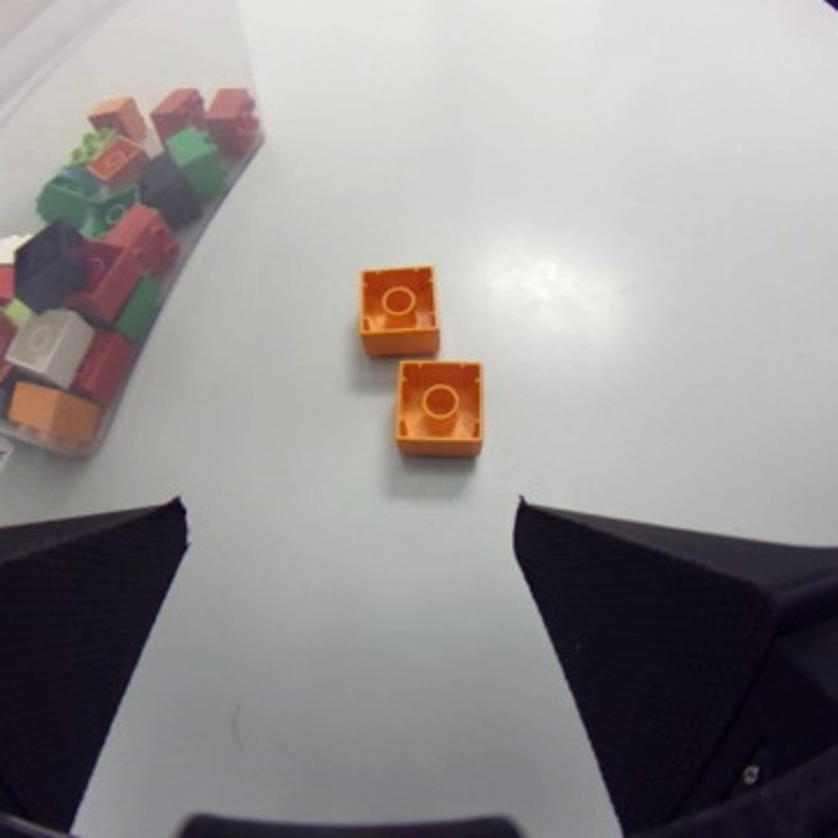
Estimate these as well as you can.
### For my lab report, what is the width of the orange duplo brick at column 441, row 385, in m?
0.033

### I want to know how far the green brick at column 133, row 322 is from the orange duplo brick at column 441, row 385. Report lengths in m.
0.146

